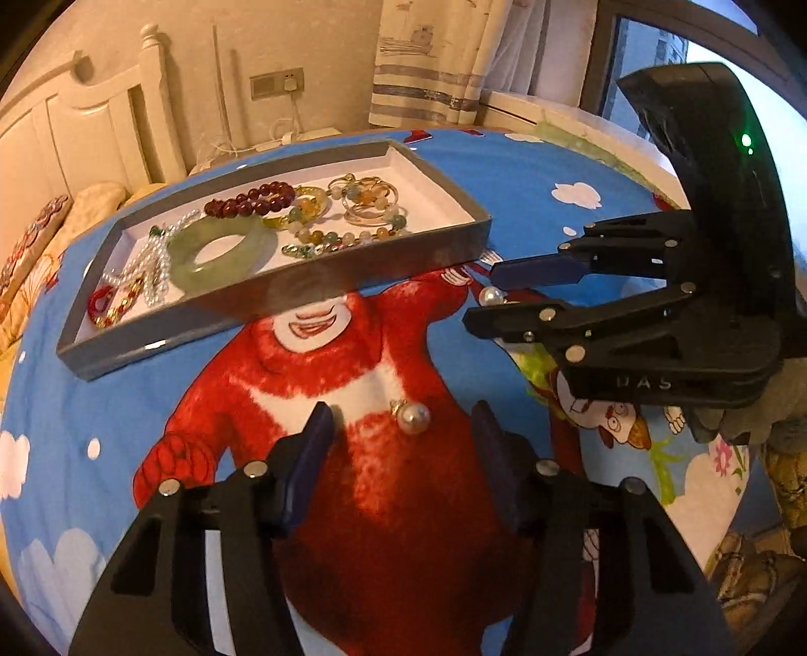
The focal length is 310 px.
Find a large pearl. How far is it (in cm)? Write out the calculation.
Pixel: (413, 415)
Edge pixels: (397, 418), (430, 418)
Size in pixels = 430 - 397 = 33 px
Real size ≈ 1.3 cm
Distance = focal length · real size / size in pixels = 310 · 1.3 / 33 = 12.2 cm
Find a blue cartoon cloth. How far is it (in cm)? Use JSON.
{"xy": [522, 176], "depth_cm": 30.5}
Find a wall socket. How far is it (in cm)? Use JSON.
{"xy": [265, 85], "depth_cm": 67.7}
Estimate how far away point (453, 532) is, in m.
0.099
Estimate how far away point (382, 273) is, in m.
0.173
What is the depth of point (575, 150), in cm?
40.1
